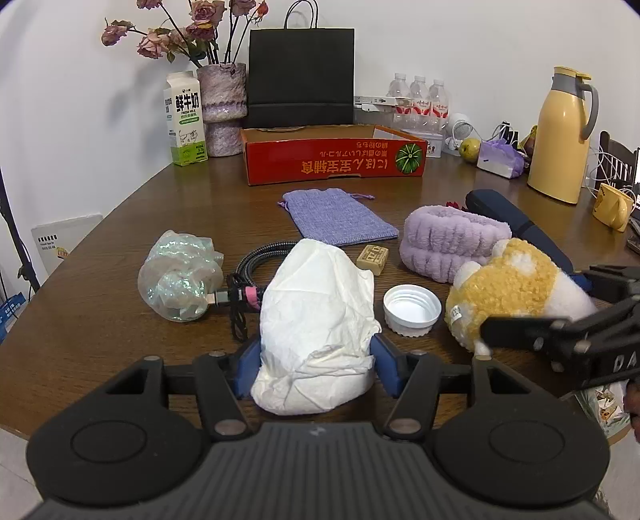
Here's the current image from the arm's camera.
| which nearer the spot at <468, 267> or the spot at <331, 195> | spot at <468, 267> |
| the spot at <525, 237> vs the spot at <396, 318> nearer | spot at <396, 318> |
| closer to viewer the spot at <104, 271> vs the spot at <213, 58> | spot at <104, 271> |
| the spot at <353, 118> camera distance (m) | 0.675 |
